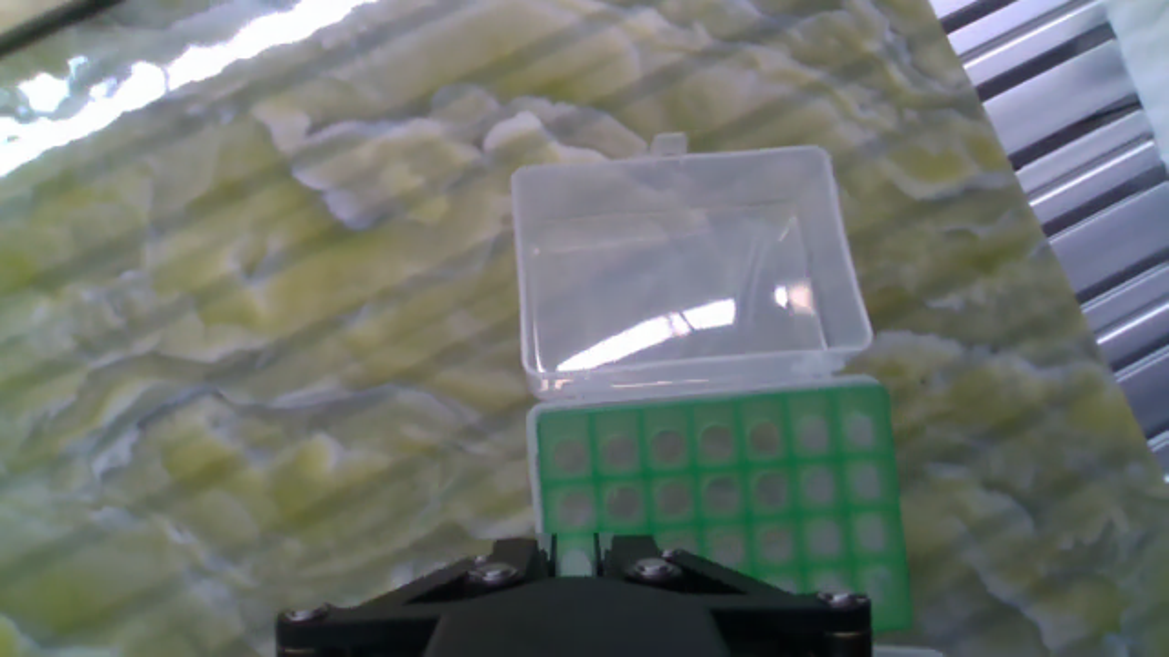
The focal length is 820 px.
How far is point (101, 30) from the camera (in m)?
0.408
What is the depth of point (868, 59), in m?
0.427
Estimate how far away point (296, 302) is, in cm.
40.7
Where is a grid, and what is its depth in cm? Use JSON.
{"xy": [753, 475], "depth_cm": 28.0}
